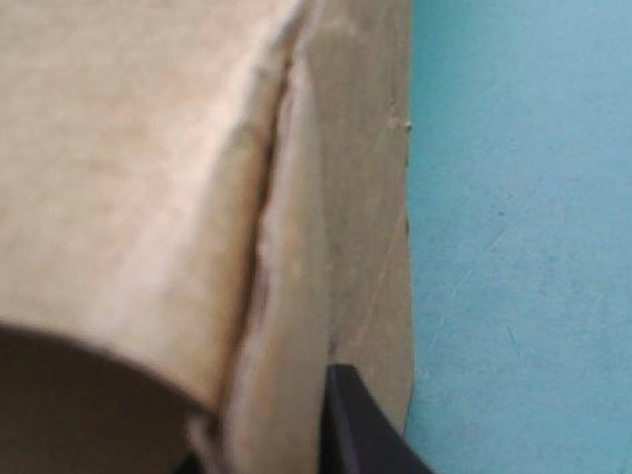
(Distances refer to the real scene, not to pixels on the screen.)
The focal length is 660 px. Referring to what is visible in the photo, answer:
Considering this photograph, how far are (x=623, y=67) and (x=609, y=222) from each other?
86 mm

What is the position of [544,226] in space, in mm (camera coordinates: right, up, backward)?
(91, 4, -269)

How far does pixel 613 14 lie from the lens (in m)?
0.328

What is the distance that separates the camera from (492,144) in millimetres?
295

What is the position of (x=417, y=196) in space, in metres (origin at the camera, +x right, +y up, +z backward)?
(0.043, 0.017, -0.285)

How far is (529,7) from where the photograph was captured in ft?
1.107

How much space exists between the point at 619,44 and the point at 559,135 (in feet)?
0.205

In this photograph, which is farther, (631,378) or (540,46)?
(540,46)

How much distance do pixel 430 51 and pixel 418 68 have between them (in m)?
0.013

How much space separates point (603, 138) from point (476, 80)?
6.3 cm

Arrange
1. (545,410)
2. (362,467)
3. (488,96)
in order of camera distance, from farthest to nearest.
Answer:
(488,96)
(545,410)
(362,467)

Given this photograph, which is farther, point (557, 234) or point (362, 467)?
point (557, 234)

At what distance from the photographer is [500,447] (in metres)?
0.225

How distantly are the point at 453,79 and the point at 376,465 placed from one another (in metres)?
0.263

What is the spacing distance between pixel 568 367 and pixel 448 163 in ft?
0.329

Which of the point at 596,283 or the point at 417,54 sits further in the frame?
the point at 417,54

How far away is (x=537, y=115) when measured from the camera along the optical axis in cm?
30.1

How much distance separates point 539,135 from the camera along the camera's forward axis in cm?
29.5

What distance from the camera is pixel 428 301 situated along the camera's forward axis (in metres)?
0.257

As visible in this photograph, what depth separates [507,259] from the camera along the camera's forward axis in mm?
263

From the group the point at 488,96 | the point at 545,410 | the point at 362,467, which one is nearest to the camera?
the point at 362,467

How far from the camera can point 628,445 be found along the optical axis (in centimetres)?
22.1

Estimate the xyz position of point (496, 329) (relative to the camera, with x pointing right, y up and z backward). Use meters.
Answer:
(0.067, -0.034, -0.248)
